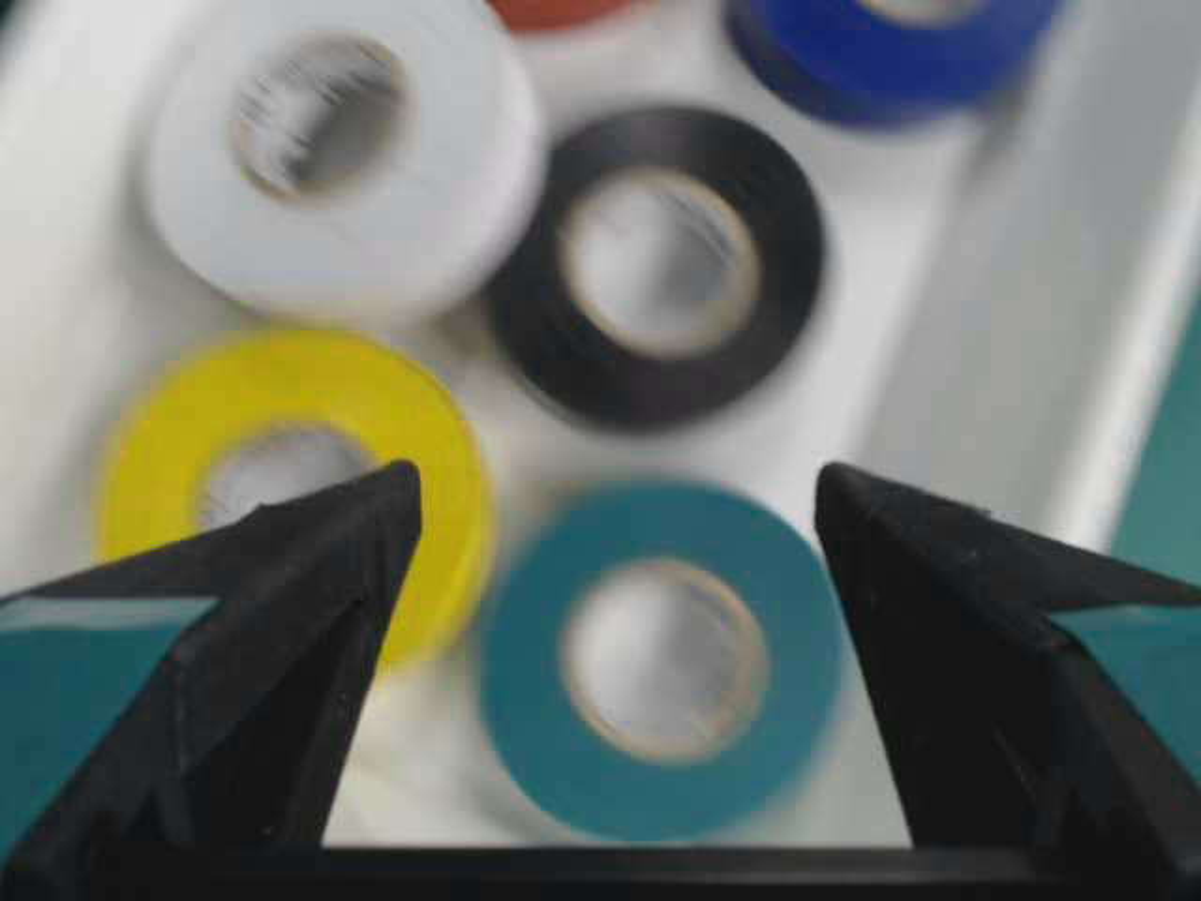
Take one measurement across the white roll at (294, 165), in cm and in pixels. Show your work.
True span: about 8.3 cm
Edges: (147, 165), (545, 165)
Span in pixels = 545 - 147 = 398 px
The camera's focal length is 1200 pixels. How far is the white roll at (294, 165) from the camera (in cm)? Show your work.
Depth = focal length * true span / span in pixels = 1200 * 8.3 / 398 = 25.0 cm
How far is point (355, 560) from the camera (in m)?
0.142
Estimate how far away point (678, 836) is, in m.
0.225
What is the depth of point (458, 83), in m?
0.232
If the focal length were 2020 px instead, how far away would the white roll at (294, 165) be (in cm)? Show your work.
Depth = focal length * true span / span in pixels = 2020 * 8.3 / 398 = 42.1 cm
